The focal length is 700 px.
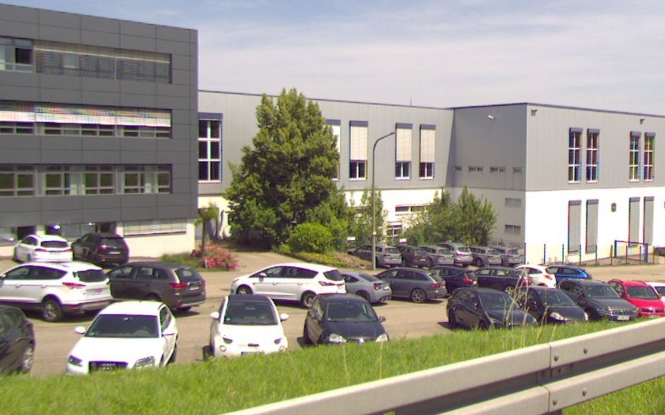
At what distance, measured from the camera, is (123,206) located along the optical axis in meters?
43.1

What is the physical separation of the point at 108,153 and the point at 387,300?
20.1m

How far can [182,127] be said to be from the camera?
1764 inches

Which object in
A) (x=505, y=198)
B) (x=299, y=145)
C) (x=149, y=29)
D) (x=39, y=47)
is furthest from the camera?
(x=505, y=198)

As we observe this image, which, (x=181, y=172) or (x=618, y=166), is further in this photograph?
(x=618, y=166)

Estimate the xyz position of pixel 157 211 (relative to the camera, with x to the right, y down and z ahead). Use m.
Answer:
(-10.39, 0.23, 44.23)

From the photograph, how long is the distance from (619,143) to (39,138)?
5555 cm

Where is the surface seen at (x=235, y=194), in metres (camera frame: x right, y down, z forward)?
(-6.81, -0.95, 51.87)

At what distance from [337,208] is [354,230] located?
2085mm

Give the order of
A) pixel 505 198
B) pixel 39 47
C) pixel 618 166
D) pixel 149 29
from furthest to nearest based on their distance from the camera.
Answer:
pixel 618 166, pixel 505 198, pixel 149 29, pixel 39 47

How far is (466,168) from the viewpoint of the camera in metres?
69.6

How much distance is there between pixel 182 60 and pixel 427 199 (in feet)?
105

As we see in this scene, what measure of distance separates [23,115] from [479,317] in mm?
28890

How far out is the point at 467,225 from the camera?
5812 centimetres

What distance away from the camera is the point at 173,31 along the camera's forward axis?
44.1 m

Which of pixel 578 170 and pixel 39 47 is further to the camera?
pixel 578 170

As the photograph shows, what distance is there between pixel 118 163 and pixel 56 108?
14.3 ft

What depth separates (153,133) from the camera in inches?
1733

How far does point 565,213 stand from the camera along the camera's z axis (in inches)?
2621

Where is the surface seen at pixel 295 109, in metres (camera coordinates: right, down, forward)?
(-2.58, -6.89, 51.61)

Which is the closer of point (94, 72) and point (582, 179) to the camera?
point (94, 72)

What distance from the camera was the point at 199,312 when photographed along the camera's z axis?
25.9 m

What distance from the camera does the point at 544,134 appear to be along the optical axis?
2526 inches
